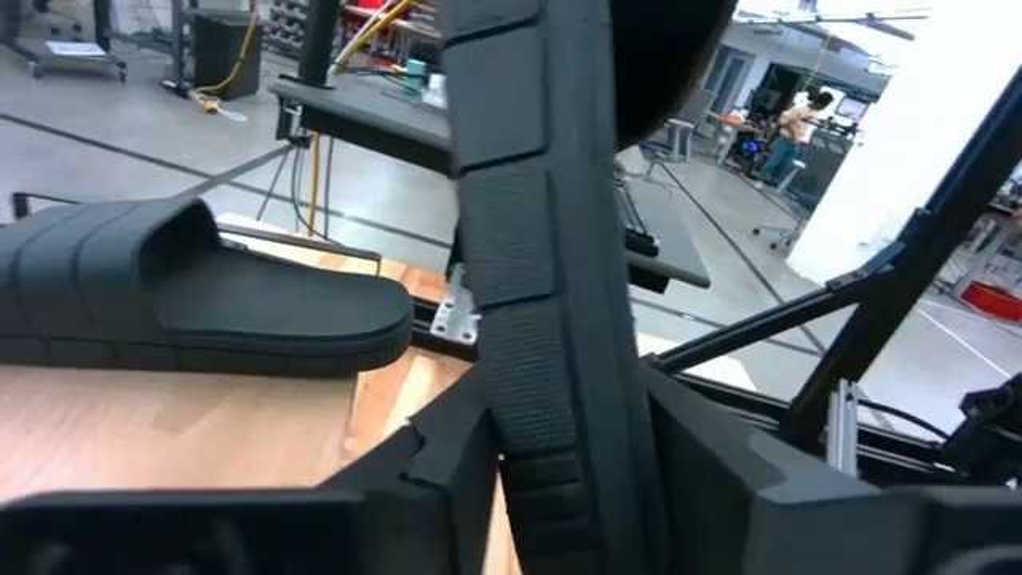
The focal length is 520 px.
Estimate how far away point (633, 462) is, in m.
0.081
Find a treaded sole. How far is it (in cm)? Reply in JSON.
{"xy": [527, 48], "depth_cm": 7.5}
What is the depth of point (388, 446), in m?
0.068
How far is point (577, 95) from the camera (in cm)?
7.5
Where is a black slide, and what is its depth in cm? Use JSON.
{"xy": [133, 296], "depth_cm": 21.9}
